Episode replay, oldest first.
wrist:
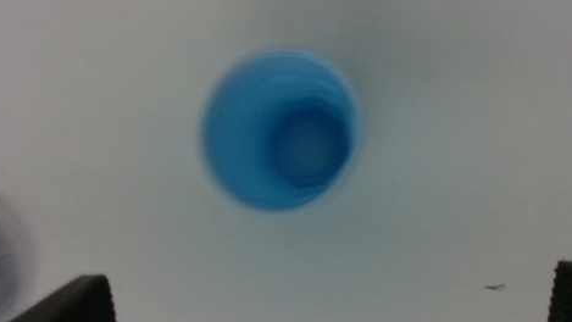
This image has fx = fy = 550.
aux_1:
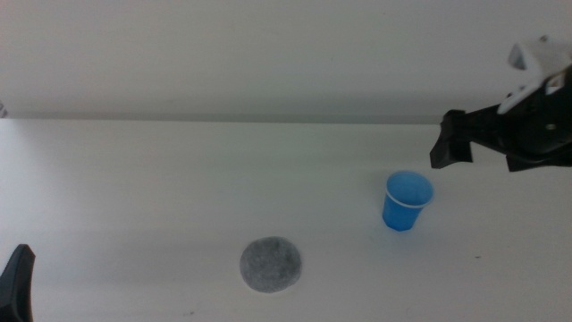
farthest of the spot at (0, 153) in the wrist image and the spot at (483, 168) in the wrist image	the spot at (0, 153) in the wrist image
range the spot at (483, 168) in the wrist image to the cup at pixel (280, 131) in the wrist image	10.7 cm
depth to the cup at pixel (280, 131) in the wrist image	29.9 cm
